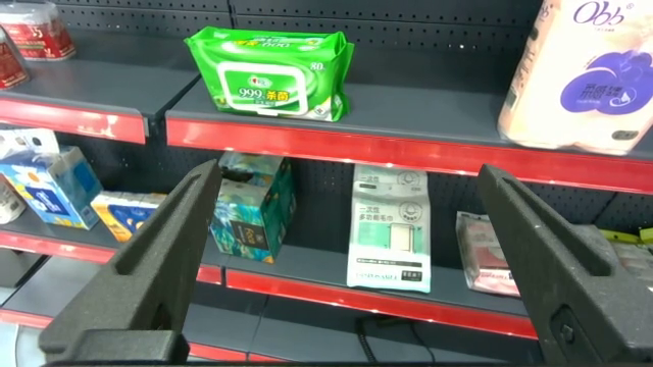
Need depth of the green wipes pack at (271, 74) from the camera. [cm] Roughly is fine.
40 centimetres

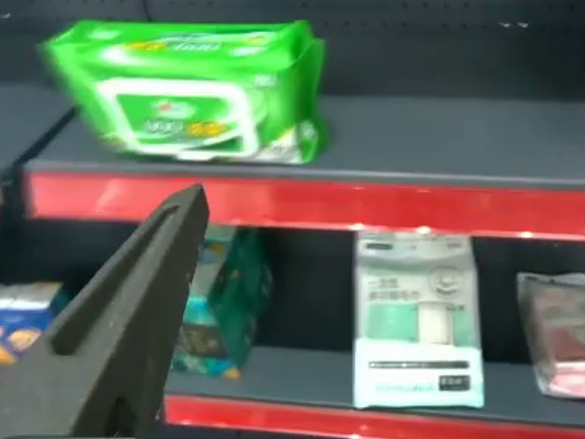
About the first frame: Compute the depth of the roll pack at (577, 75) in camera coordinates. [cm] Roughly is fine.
35 centimetres

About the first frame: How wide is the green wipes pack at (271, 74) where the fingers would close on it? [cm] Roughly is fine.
10 centimetres

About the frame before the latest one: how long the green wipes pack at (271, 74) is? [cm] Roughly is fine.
18 centimetres

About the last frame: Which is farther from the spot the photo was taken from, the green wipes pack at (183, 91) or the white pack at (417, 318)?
The white pack

